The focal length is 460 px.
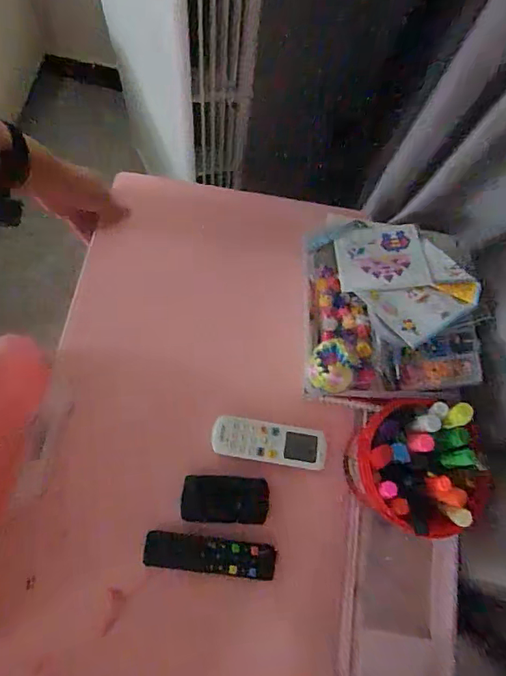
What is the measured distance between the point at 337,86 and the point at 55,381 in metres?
0.564

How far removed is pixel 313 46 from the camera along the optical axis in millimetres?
596

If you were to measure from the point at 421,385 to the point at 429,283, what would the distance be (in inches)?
5.03

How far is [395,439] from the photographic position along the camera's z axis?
0.480 meters

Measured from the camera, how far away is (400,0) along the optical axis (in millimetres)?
511

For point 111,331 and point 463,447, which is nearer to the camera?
point 463,447

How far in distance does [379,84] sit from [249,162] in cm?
24.4

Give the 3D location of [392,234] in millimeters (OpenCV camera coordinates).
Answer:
(186, -138, 611)

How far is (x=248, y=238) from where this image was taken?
0.695 m

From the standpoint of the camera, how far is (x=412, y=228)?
2.015 feet

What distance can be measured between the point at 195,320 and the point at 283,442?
219mm

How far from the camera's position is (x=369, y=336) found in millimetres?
582

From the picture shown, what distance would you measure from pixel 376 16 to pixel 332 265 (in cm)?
30.3

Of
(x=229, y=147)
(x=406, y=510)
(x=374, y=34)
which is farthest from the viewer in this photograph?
(x=229, y=147)

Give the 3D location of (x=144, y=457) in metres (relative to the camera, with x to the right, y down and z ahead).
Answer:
(-0.137, 0.149, 0.584)

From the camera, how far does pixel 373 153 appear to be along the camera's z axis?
71.2cm

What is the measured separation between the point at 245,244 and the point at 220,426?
0.278 m

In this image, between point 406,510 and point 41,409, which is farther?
point 41,409

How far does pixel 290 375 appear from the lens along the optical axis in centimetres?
63.5

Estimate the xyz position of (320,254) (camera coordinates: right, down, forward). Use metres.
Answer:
(0.094, -0.117, 0.639)

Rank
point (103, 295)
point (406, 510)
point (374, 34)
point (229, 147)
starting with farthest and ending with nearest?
1. point (229, 147)
2. point (103, 295)
3. point (374, 34)
4. point (406, 510)

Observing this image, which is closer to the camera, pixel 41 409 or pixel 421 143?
pixel 41 409

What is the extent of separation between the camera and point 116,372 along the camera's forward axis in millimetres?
629
